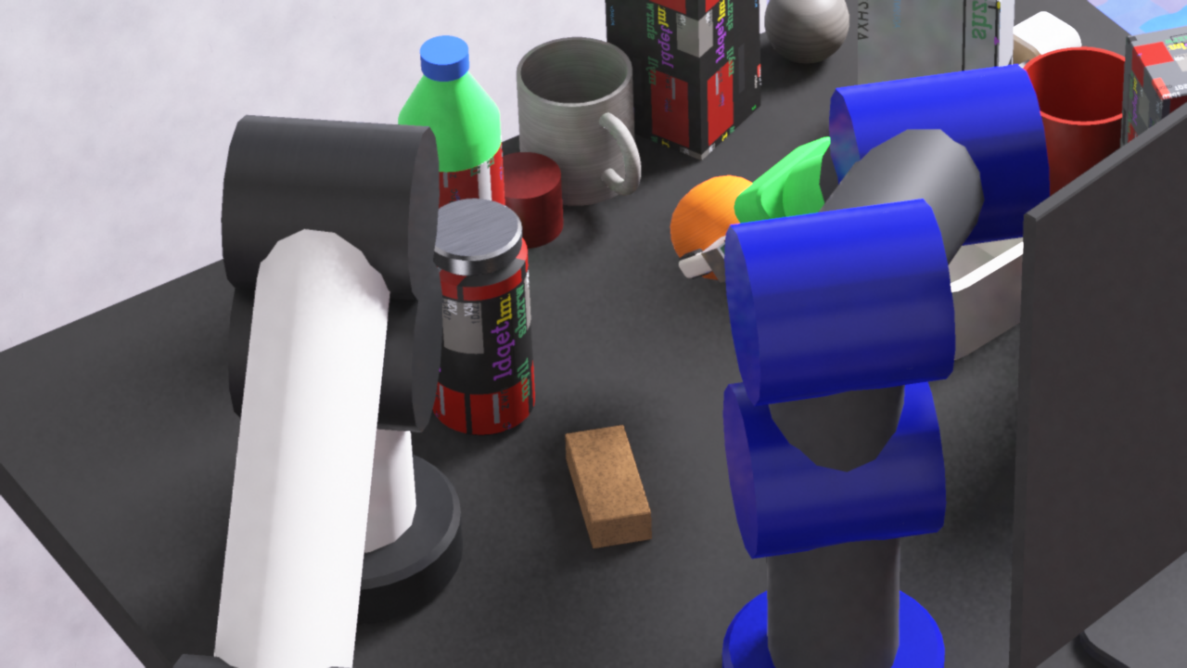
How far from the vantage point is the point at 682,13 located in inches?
116.77

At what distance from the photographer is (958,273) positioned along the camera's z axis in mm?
2932

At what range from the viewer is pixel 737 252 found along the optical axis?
7.978 ft

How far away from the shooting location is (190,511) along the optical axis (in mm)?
2789

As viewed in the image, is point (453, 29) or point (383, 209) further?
point (453, 29)

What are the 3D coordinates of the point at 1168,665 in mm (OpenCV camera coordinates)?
(327, 188, 2646)

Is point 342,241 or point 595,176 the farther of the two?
point 595,176

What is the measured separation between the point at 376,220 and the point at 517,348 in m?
0.261

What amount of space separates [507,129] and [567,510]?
2.518ft

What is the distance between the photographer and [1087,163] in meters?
2.901

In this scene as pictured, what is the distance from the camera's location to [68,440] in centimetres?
284.2

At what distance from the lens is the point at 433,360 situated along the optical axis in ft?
8.741

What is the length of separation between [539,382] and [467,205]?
14.6 cm

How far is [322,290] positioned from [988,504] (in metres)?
0.461

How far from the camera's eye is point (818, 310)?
2.404m

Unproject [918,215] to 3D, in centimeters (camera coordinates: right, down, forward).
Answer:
(17.0, -6.2, 243.1)

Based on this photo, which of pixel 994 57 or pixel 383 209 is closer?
pixel 383 209
